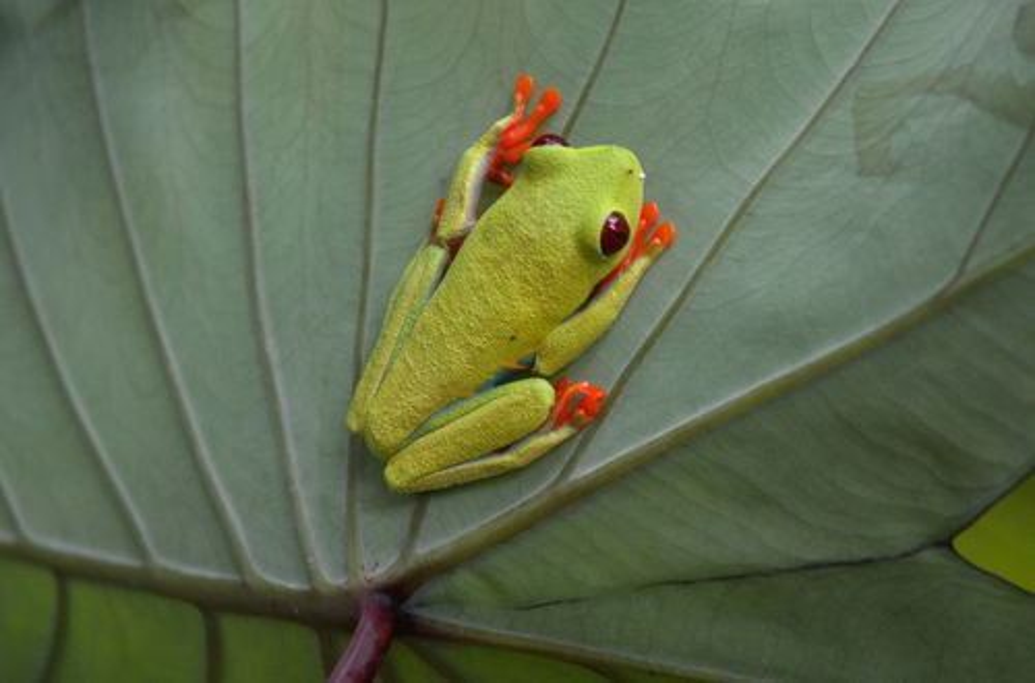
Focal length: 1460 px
Relative to the camera, the frog near x=508, y=303 sits at a depth of 8 inches.
The maximum extent of the frog near x=508, y=303 is roughly 2 inches.
